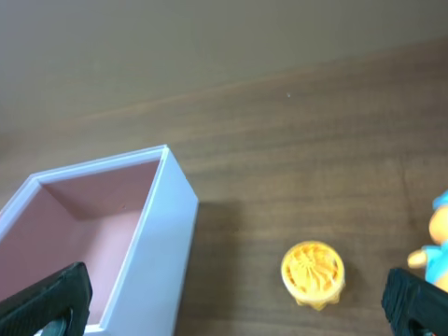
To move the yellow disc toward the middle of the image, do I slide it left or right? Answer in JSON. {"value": "left"}
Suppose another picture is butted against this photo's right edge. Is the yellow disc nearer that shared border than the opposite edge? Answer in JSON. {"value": "yes"}
